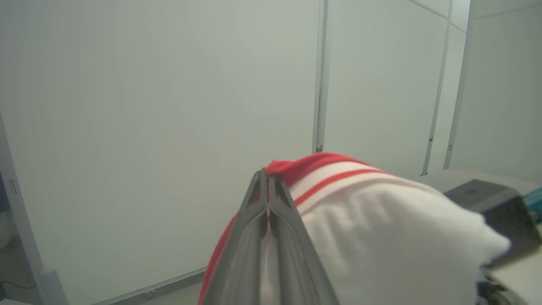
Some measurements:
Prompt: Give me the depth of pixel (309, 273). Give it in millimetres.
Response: 56 mm

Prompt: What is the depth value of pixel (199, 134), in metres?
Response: 0.674 m

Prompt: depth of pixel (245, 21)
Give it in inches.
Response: 26.0 in

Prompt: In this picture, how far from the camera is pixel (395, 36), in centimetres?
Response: 97.5 cm

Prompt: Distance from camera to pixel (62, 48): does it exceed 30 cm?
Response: Yes

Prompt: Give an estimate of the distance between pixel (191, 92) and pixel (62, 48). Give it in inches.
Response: 12.3 in

